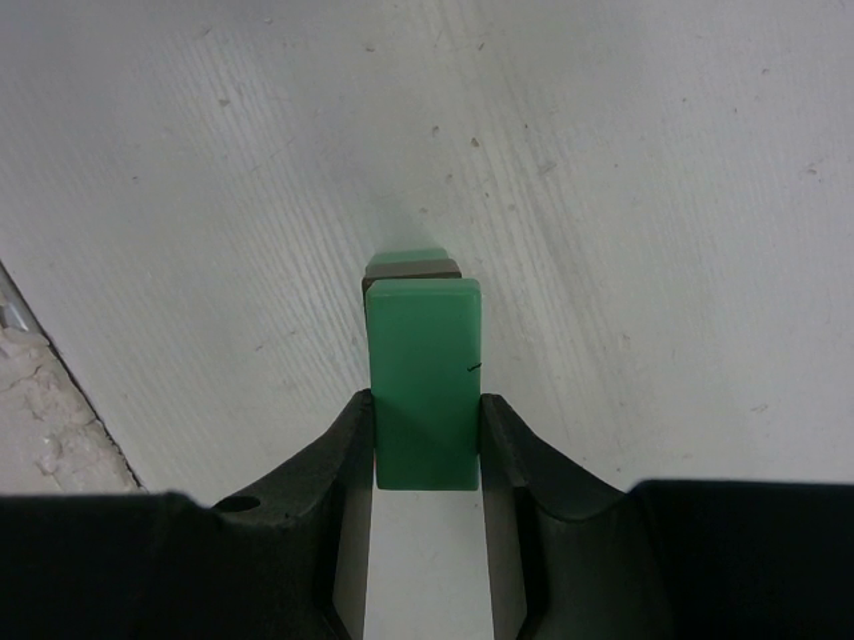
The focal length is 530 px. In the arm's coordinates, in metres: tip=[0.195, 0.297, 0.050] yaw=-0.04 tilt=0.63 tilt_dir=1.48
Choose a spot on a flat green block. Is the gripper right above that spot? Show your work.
Flat green block: at (426, 388)
Going straight down, the gripper lands at: (432, 391)
Offset right in the picture ≈ -0.001 m
Offset up in the picture ≈ 0.004 m
Picture right, in the arm's axes = (cos(yaw), sin(yaw)) = (cos(-0.04), sin(-0.04)) = (0.999, -0.040)
Picture up, in the arm's axes = (-sin(yaw), cos(yaw)) = (0.040, 0.999)
Move = offset right * picture right + offset up * picture up = -0.001 * (0.999, -0.040) + 0.004 * (0.040, 0.999) = (-0.001, 0.004) m
Target = tip + move = (0.195, 0.297) + (-0.001, 0.004) = (0.194, 0.301) m
Length of the move = sqrt((-0.001)^2 + 0.004^2) = 0.004 m
Lined up (within 0.02 m)? 0.004 < 0.02, so yes
